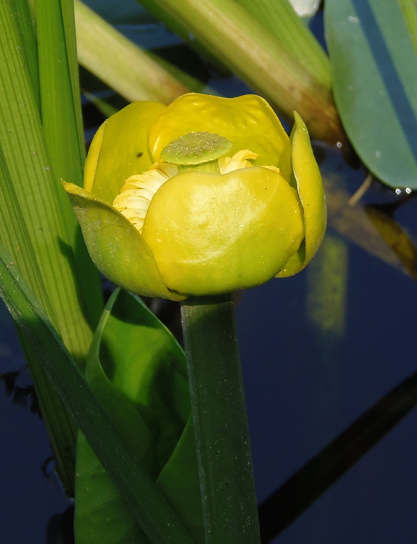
Could you estimate how far the cluster of pale stamens located at (157, 177) is from the camera?
Relative to the camera, the cluster of pale stamens located at (157, 177) sits at a depth of 16.0 cm.
Say the depth of the yellow-green outer petal located at (307, 198).
The yellow-green outer petal located at (307, 198) lies at roughly 15.2 cm from the camera.
What depth does the camera see the green stigmatic disc located at (196, 148) at?
The z-distance from the camera to the green stigmatic disc located at (196, 148) is 15.1 cm.
